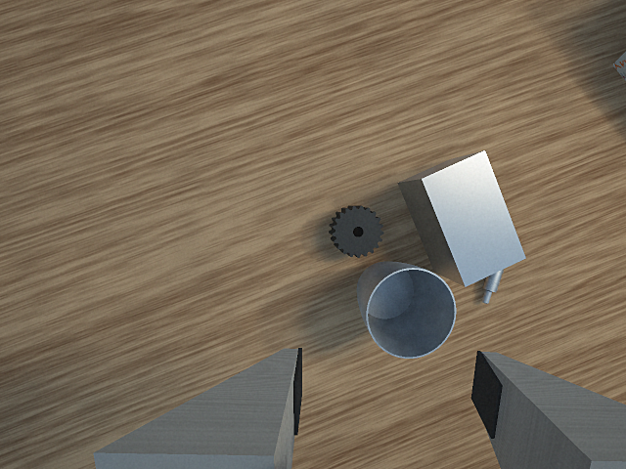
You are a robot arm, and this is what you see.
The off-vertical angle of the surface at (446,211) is 90°.
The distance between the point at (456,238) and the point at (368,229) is 6 cm.
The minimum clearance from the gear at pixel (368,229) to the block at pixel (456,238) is 3 cm.
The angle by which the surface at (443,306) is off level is 87°.
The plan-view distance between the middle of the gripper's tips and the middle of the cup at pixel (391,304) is 5 cm.
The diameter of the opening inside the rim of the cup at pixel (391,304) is 6 cm.
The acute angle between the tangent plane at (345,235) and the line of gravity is 90°.
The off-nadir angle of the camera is 6°.
